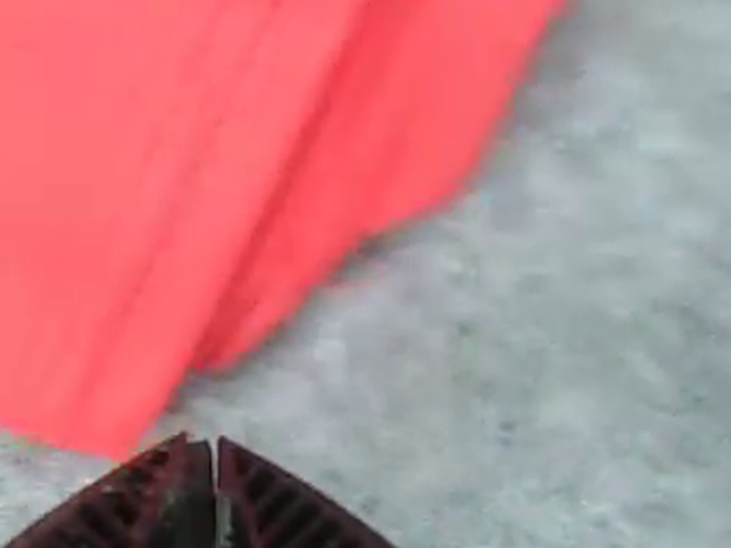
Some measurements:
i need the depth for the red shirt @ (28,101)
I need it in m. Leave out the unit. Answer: 0.15
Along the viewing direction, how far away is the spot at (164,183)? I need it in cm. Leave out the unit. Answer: 15
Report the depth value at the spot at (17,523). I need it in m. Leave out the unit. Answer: 0.17
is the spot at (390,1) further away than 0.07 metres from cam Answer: yep
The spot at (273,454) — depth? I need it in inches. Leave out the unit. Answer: 7
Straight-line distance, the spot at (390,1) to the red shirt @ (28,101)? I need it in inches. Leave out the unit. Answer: 2
